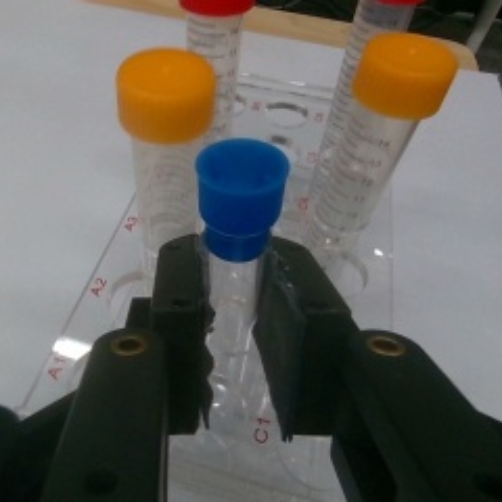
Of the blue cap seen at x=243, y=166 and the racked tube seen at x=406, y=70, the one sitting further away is the racked tube.
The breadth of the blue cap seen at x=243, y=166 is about 1.2 centimetres.
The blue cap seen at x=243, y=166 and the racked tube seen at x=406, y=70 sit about 5.7 centimetres from each other.
